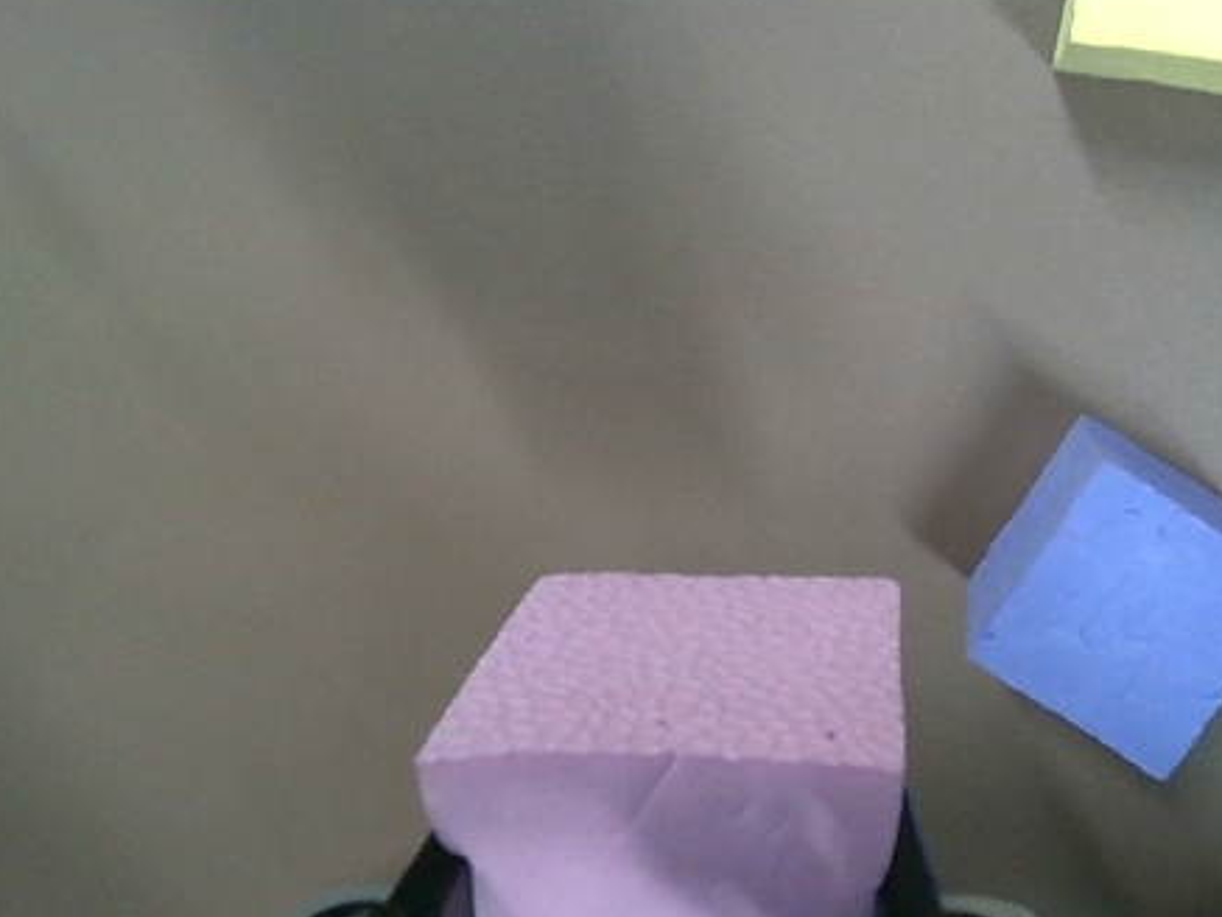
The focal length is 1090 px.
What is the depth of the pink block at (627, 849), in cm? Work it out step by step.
True span ≈ 5.3 cm
Edges: (457, 849), (890, 849)
Span in the image = 890 − 457 = 433 px
Distance from the camera = focal length × true span / span in the image = 1090 × 5.3 / 433 = 13.3 cm
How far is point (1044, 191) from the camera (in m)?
0.300
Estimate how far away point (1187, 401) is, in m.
0.306
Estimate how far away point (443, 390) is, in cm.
35.3
